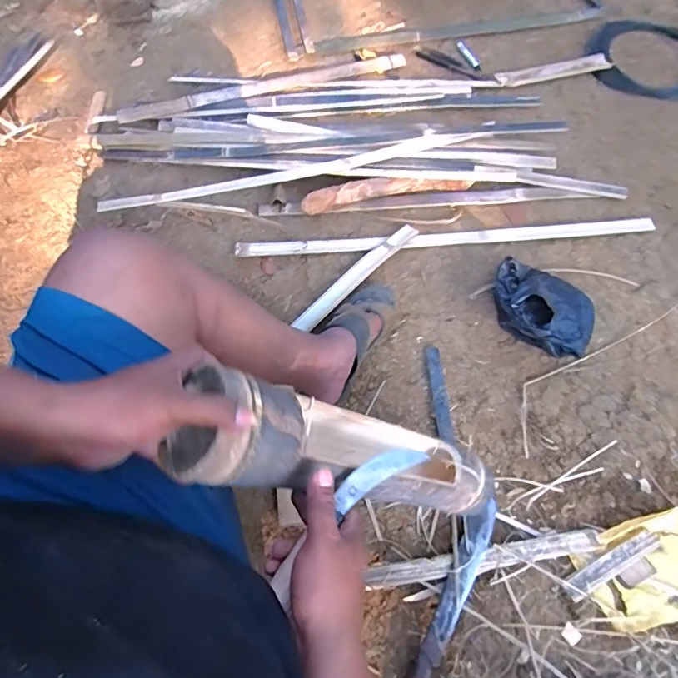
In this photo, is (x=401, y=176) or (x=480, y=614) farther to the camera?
(x=401, y=176)

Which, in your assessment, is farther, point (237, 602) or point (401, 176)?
point (401, 176)

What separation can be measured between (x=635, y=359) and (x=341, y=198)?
26.06 inches

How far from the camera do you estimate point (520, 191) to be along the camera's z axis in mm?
1080

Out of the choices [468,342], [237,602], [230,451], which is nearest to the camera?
[237,602]

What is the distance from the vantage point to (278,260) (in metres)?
1.005

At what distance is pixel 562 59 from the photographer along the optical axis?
51.15 inches

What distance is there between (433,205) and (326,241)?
0.844 ft

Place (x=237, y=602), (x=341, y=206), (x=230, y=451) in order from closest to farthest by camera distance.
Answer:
(x=237, y=602)
(x=230, y=451)
(x=341, y=206)

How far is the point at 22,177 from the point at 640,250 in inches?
56.30

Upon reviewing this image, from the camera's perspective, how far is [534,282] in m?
0.870

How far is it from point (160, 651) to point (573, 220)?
3.641 ft

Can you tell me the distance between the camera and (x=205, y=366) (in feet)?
1.297

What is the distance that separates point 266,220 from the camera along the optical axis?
1.057 metres

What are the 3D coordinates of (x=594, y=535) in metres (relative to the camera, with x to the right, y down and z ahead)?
(0.394, 0.304, 0.731)

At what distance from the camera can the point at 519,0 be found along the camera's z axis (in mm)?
1452

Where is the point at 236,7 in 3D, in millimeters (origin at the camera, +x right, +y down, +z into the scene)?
(-317, -1031, 1472)

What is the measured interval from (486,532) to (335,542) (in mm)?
446

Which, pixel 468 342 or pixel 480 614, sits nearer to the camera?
pixel 480 614

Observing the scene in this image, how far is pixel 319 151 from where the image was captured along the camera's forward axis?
3.558 ft

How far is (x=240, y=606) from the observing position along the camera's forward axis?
31.1 cm

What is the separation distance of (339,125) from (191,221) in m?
0.431

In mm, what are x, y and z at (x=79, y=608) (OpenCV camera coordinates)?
(-115, 119, 210)
